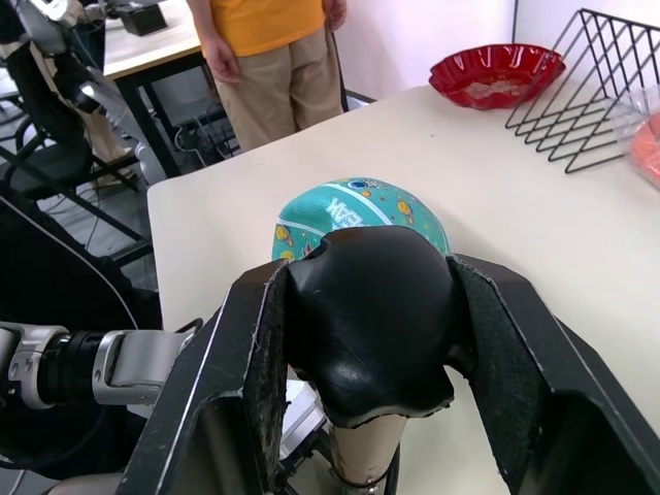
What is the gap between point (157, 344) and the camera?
35.3cm

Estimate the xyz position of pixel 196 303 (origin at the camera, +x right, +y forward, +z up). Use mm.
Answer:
(-169, 514, -76)

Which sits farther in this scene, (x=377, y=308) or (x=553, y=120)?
(x=553, y=120)

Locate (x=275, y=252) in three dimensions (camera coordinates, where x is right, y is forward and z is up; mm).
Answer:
(-51, 391, -8)

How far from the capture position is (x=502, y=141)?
62.6cm

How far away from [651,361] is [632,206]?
0.700 feet

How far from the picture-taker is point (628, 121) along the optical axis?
0.558 meters

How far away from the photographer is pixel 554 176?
1.785ft

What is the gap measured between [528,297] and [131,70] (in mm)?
1448

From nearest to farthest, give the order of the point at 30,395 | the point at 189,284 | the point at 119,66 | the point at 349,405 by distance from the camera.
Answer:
the point at 349,405, the point at 30,395, the point at 189,284, the point at 119,66

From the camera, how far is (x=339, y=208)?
331mm

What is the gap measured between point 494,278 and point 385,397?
3.0 centimetres

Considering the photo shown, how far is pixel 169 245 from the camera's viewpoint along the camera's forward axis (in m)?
0.615

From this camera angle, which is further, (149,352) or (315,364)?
(149,352)

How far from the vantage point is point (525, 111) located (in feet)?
2.185

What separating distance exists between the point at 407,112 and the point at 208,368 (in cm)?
76.4

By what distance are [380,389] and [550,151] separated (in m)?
0.619

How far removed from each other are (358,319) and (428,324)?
1.4 centimetres

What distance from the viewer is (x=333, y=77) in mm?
1244

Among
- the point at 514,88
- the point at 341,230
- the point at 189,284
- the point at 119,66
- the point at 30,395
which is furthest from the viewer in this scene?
the point at 119,66

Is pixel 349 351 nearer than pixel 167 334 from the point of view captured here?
Yes

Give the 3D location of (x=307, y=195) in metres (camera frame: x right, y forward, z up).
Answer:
(-0.020, 0.373, 0.045)

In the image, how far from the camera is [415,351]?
7.7 centimetres
